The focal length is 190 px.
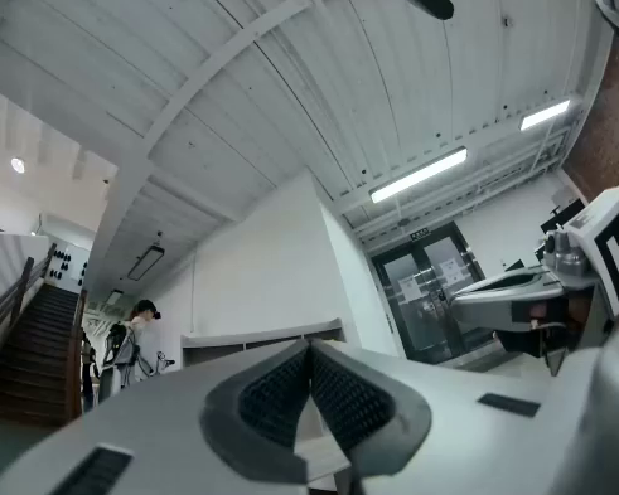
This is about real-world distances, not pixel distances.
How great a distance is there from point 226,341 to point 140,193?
1970mm

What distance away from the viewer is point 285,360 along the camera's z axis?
8.4cm

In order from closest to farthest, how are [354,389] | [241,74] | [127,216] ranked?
[354,389], [241,74], [127,216]

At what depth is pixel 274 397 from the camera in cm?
7.1

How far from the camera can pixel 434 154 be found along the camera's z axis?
2.071 m

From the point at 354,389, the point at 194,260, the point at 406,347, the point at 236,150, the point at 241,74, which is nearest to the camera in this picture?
the point at 354,389

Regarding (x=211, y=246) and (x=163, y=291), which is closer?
(x=211, y=246)

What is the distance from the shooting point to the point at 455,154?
1564 millimetres

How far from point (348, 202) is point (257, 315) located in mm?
1740

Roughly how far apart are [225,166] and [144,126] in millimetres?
827

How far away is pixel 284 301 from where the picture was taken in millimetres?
1467

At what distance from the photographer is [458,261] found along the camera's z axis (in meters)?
3.125

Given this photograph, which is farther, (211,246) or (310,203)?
(211,246)

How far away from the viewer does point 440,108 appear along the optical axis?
1523mm

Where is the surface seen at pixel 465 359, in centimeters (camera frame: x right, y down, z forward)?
(267.1, 190.7, 243.9)

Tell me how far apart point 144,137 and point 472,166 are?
397.1 centimetres

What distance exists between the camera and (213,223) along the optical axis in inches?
92.89

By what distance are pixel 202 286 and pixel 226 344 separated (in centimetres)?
157.7

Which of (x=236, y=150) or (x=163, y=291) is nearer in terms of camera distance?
(x=236, y=150)

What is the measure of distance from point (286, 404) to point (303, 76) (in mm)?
1782

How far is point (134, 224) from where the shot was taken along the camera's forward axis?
1953 mm

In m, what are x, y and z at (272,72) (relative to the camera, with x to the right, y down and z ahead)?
(-0.264, -1.305, 1.105)

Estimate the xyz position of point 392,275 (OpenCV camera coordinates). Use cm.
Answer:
(170.1, 56.6, 370.3)
